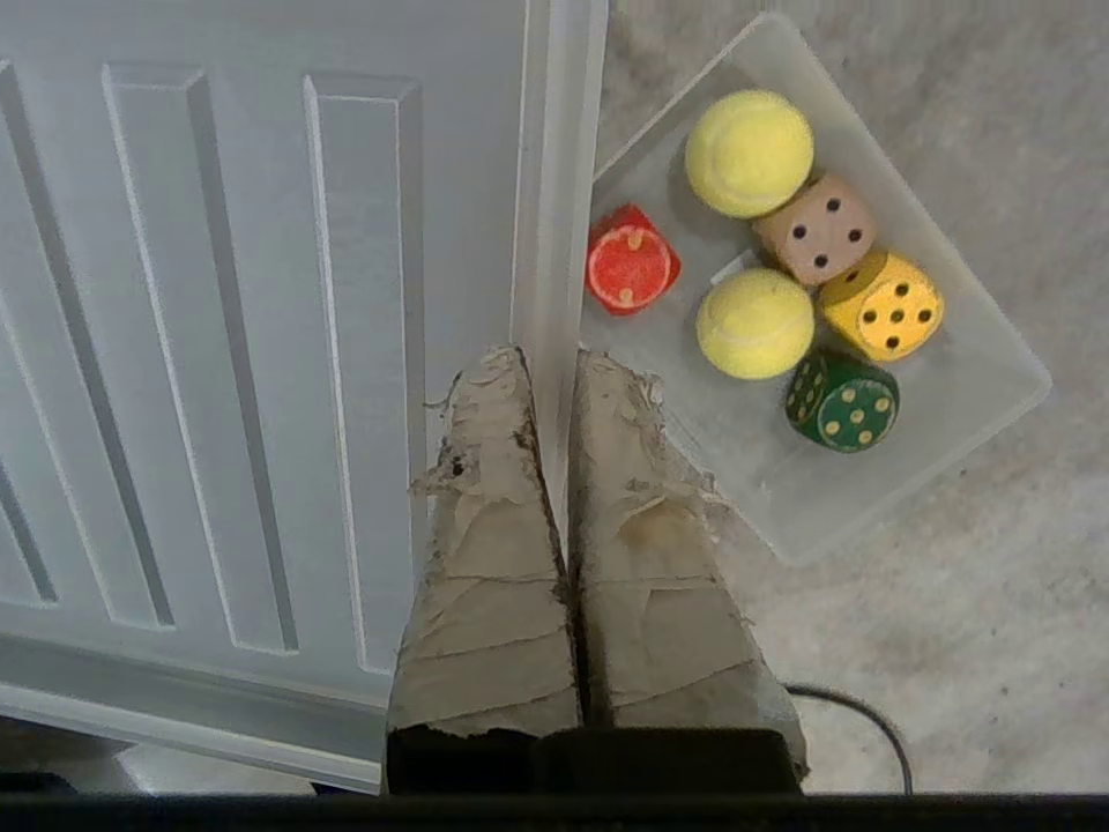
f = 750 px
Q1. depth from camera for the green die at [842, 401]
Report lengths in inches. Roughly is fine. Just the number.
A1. 17

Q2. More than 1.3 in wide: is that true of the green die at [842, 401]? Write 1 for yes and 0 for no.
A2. 1

